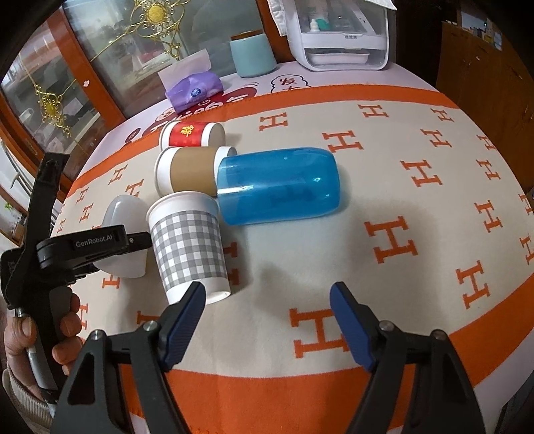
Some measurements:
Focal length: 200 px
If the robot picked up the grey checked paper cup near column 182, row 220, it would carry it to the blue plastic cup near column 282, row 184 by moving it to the right in the frame.
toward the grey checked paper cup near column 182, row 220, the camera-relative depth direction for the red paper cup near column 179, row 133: closer
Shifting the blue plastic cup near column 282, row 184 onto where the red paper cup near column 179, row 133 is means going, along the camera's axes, 13 centimeters to the left, 9 centimeters up and 7 centimeters forward.
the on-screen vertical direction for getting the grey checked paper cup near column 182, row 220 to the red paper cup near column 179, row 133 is up
